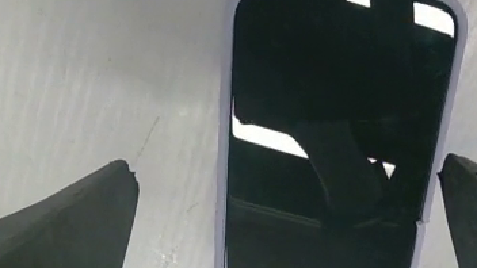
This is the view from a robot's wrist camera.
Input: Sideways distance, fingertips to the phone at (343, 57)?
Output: right 1.7 centimeters
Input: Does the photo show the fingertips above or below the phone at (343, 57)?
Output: below
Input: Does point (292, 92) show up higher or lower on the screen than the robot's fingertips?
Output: higher
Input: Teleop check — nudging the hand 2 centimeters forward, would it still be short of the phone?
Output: yes
